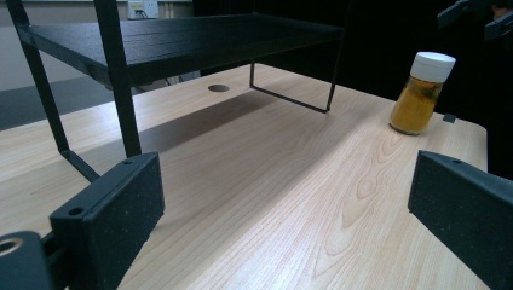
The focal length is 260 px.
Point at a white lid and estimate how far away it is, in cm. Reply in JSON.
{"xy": [432, 67], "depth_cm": 53.1}
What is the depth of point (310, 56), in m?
1.248
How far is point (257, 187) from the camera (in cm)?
40.5
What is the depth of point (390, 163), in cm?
49.5
